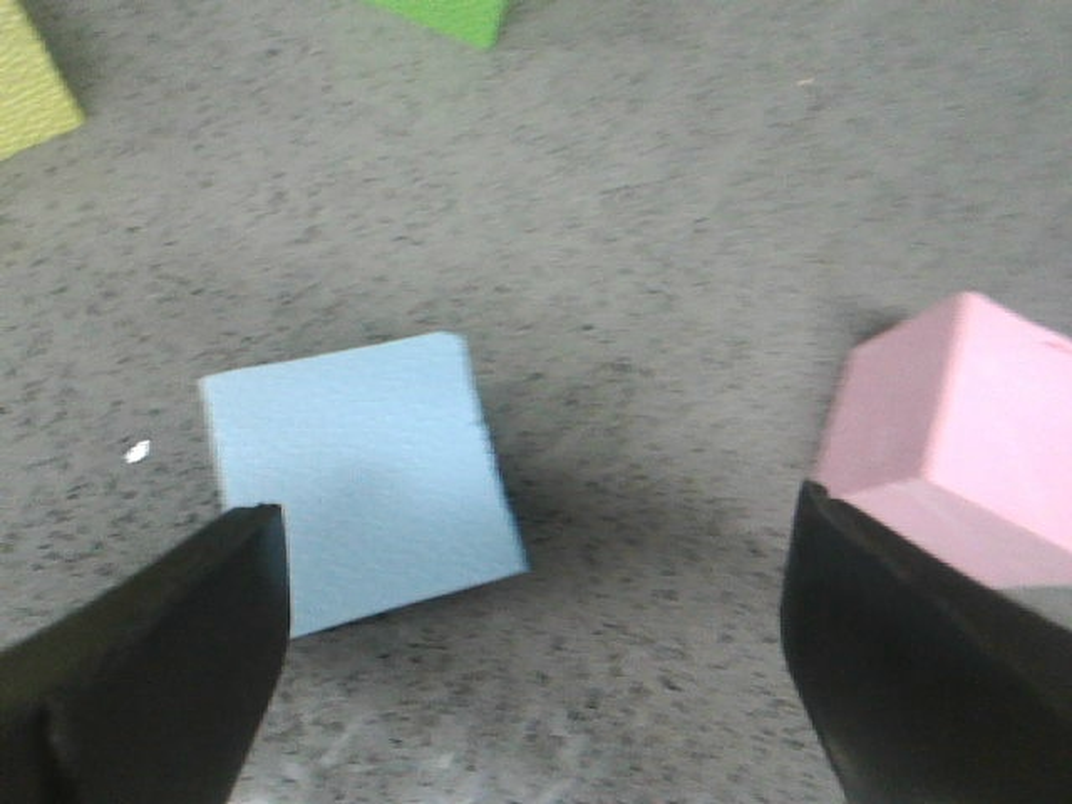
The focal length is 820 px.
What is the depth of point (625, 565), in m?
0.252
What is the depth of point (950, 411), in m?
0.221
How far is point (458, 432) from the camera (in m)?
0.191
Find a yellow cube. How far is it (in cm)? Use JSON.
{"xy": [39, 109], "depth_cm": 24.0}
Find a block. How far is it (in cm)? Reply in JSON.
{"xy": [371, 443], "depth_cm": 18.6}
